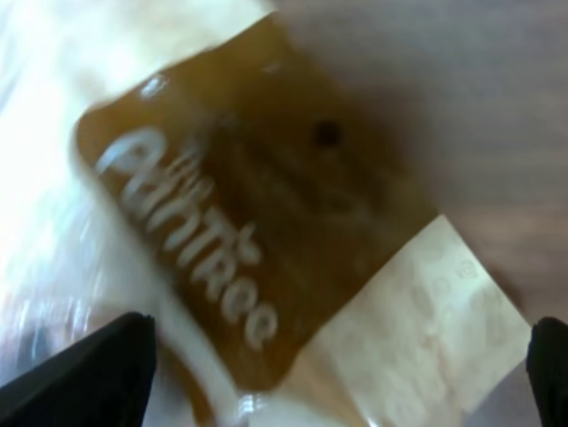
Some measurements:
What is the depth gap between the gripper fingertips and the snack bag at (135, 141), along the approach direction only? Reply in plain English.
Still 3.7 cm.
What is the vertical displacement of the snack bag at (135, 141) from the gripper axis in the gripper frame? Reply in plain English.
3.0 cm up in the tool frame.
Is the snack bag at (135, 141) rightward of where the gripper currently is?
nope
